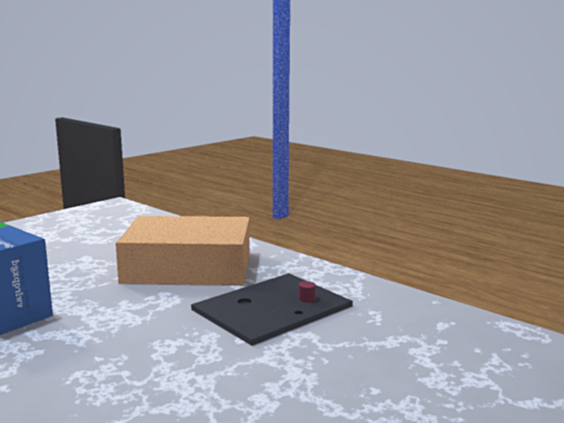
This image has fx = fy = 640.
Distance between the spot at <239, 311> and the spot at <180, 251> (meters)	0.156 m
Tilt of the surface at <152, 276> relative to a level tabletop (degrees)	90°
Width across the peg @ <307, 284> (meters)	0.024 m
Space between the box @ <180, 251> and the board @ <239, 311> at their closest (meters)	0.022 m
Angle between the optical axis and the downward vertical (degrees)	74°
